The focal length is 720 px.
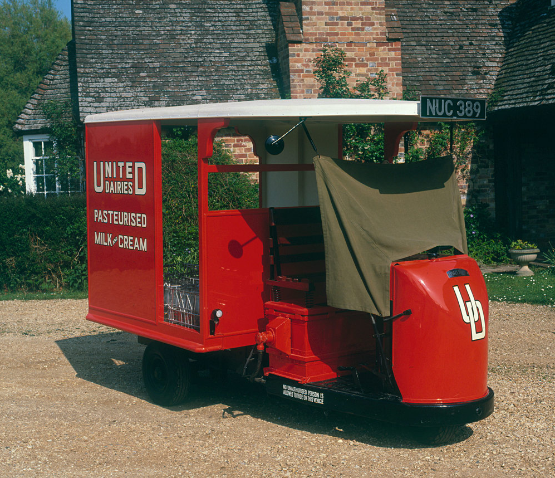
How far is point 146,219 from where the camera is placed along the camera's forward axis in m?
6.56

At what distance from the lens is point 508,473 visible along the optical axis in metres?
5.05

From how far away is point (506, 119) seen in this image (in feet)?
50.2

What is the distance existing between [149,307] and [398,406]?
2.52 metres

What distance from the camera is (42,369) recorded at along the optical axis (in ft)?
26.8

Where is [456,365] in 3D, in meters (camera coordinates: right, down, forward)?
(1.32, 0.93, 5.30)

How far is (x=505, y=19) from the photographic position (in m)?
17.5

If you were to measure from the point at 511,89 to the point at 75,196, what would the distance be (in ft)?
30.3

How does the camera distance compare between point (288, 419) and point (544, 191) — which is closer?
point (288, 419)

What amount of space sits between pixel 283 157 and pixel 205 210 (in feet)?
6.63

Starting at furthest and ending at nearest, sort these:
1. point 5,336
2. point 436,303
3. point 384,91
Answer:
point 384,91, point 5,336, point 436,303

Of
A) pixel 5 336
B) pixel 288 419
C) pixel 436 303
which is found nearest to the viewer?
pixel 436 303

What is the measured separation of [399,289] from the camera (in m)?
5.31

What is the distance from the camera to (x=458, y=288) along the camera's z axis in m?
5.39

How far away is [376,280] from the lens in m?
5.41

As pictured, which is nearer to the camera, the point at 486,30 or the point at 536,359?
the point at 536,359

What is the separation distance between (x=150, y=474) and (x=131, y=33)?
1304 cm

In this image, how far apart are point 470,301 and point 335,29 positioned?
1099 centimetres

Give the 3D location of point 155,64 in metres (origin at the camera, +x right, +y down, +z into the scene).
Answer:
(-2.67, -3.79, 15.72)

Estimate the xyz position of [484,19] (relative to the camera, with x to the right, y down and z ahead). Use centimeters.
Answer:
(499, -531, 1747)

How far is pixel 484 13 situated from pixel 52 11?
2452cm

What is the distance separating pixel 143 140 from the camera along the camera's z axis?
6489mm

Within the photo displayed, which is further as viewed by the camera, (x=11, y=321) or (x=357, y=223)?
(x=11, y=321)
